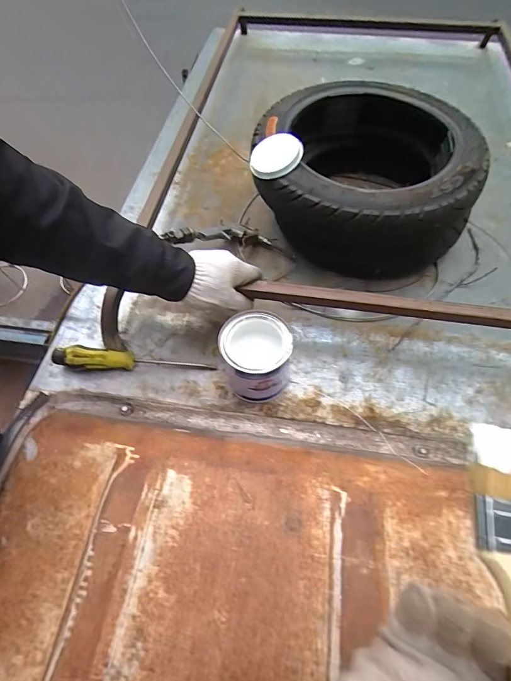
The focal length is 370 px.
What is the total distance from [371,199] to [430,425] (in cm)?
31.3

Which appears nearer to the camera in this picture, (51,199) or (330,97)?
(51,199)

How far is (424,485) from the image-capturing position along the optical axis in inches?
15.77

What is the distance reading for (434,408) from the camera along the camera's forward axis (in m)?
0.503

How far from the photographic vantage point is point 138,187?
29.84 inches

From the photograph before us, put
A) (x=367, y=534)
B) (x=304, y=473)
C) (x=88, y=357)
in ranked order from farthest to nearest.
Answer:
(x=88, y=357) → (x=304, y=473) → (x=367, y=534)

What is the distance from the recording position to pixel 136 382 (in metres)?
0.529

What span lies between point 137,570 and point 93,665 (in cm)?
7.3

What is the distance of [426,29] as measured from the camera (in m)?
0.932

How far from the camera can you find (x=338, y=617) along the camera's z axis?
1.068ft

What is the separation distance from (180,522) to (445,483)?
0.288m

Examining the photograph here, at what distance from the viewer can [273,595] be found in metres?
0.339

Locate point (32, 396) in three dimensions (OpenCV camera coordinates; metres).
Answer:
(-0.307, 0.078, 0.508)

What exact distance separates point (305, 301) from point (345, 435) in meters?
0.189

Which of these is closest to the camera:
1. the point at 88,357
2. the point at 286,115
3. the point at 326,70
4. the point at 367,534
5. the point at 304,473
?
the point at 367,534

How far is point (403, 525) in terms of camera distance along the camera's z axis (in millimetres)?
371

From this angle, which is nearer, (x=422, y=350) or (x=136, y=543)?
(x=136, y=543)

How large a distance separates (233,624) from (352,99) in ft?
2.505

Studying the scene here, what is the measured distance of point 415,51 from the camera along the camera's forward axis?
105.5 centimetres

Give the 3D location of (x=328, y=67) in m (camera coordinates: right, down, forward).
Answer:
(0.198, -0.745, 1.005)

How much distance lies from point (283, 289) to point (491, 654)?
0.408 meters

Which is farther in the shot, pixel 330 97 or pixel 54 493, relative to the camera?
pixel 330 97

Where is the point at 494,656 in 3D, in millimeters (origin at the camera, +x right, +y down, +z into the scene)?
(123, 162, 189)
